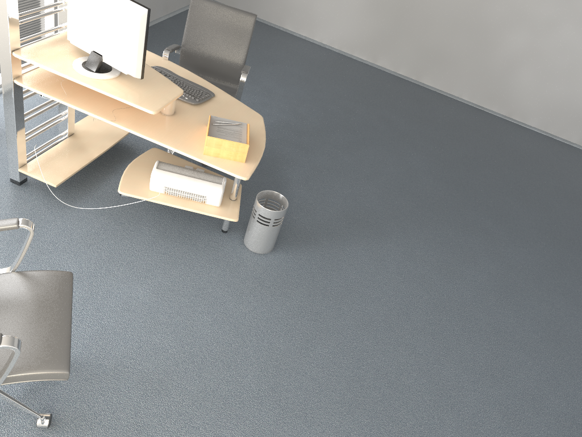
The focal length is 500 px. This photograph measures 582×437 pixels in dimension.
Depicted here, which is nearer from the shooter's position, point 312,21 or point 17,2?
point 17,2

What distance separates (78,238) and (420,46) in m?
5.02

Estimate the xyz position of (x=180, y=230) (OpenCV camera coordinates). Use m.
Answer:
(-0.72, 0.08, 3.26)

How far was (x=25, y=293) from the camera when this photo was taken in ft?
6.41

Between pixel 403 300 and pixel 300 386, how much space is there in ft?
3.44

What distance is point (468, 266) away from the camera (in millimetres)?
3835

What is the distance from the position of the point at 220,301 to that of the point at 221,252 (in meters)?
0.40

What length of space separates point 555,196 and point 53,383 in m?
4.86

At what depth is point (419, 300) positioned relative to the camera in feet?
11.1

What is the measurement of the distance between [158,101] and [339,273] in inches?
62.4

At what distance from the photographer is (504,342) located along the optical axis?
3300 millimetres

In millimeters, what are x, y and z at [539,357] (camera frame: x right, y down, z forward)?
(1614, 904, 3280)

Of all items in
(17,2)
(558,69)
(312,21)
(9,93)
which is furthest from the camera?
(312,21)

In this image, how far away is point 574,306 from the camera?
382 cm

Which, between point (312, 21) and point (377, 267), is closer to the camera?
point (377, 267)

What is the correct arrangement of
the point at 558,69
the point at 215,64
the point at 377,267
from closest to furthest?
1. the point at 377,267
2. the point at 215,64
3. the point at 558,69

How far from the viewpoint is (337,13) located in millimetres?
6456

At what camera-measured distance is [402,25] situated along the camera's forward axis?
6306 mm

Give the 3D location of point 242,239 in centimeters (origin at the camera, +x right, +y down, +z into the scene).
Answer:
(-32, 14, 336)

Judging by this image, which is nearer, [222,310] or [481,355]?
[222,310]

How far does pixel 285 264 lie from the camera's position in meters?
3.29

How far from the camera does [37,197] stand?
3133 millimetres

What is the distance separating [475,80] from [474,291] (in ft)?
12.2
